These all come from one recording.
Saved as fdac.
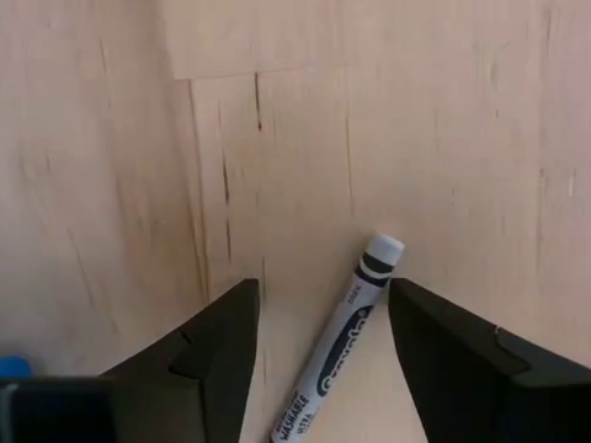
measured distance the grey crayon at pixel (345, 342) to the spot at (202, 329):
0.049 metres
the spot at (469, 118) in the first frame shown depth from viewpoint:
0.102 metres
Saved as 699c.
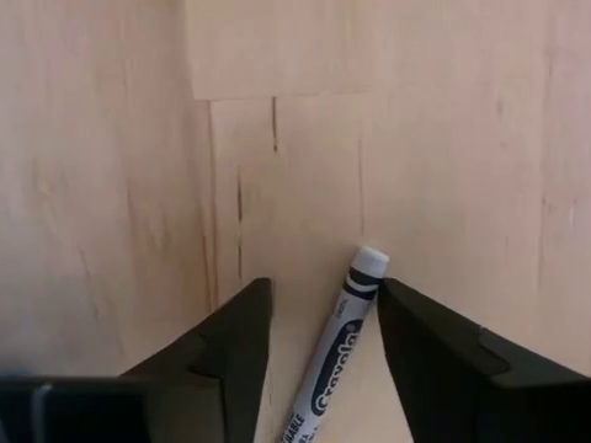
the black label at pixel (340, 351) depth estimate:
0.102 metres
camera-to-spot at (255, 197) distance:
0.099 metres
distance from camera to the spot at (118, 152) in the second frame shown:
0.095 metres
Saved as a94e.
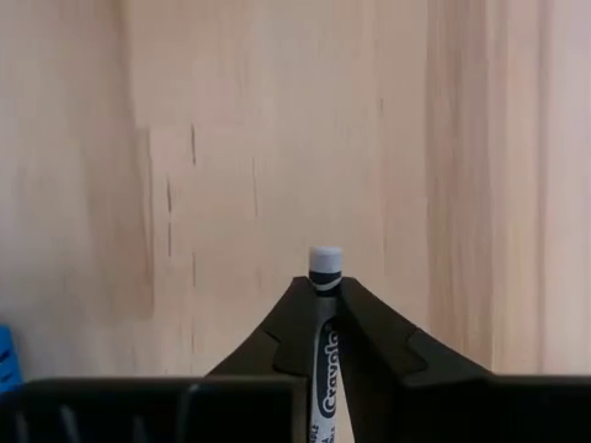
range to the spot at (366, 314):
0.082 metres
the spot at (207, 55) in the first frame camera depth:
0.099 metres
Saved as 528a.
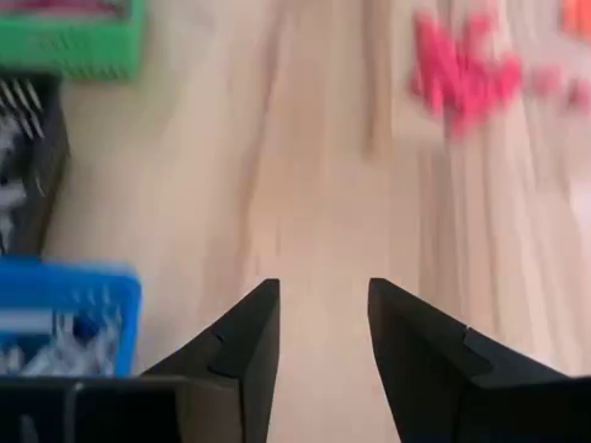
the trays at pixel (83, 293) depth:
0.182 metres
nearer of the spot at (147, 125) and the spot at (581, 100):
The spot at (147, 125)
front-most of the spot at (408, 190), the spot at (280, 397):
The spot at (280, 397)
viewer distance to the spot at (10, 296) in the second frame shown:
0.098 metres
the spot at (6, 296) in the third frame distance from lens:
0.145 metres
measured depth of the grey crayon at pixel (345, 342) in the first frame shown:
0.108 metres
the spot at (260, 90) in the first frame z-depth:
0.101 metres
